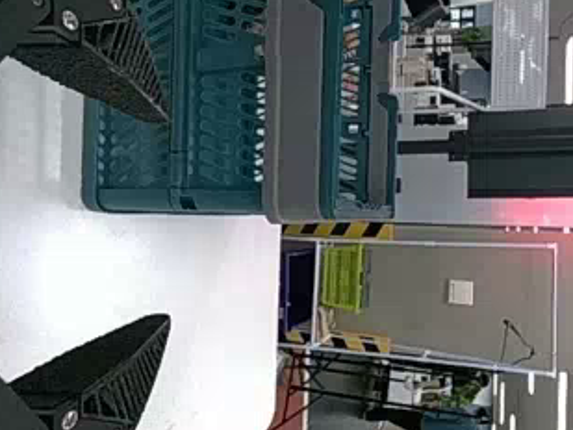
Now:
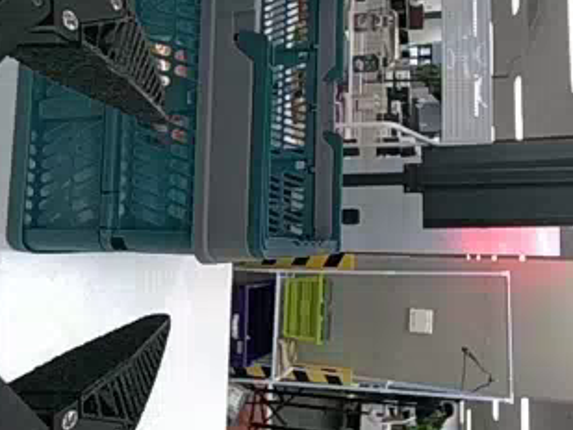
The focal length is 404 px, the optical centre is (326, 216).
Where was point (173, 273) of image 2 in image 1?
[228, 237]
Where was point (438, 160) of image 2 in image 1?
[487, 126]
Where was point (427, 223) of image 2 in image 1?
[473, 192]
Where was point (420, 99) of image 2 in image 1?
[461, 64]
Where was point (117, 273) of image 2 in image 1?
[178, 235]
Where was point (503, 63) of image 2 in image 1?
[556, 24]
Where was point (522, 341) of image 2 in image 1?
[566, 316]
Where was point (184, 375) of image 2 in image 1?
[239, 336]
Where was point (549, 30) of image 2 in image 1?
out of view
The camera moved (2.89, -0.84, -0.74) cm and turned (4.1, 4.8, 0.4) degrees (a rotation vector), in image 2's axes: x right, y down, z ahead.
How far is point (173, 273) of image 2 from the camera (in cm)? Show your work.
Same point in image 1: (228, 237)
Lens distortion: small
With the camera's turn undone = (228, 237) rotated by (-4.1, -4.8, -0.4) degrees = (191, 268)
Disparity in x = 191 - 173 = 18 px
Pixels from centre = 191 - 326 = -135 px
Depth = (focal length * move right - pixels from centre * move ahead) / disparity = (404 * 2.89 - (-135) * (-0.74)) / 18 = (1167.56 - 99.9) / 18 = 1067.66 / 18 = 59.3 cm
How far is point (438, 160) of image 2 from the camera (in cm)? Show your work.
Same point in image 1: (487, 126)
Lens distortion: small
With the camera's turn undone = (487, 126) rotated by (-4.1, -4.8, -0.4) degrees = (447, 157)
Disparity in x = 447 - 438 = 9 px, too small to triangulate
Estimated depth: about 153.9 cm
